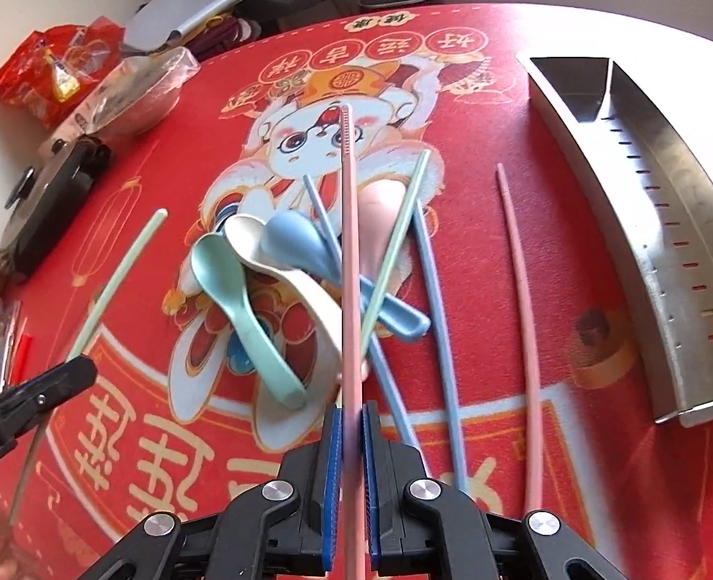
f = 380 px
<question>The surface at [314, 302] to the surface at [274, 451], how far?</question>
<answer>Best guess: 86 mm.</answer>
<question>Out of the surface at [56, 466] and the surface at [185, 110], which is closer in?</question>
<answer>The surface at [56, 466], it seems.</answer>
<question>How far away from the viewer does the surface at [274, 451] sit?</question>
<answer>191 mm.</answer>
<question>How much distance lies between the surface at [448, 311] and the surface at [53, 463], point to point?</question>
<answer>Approximately 368 mm.</answer>
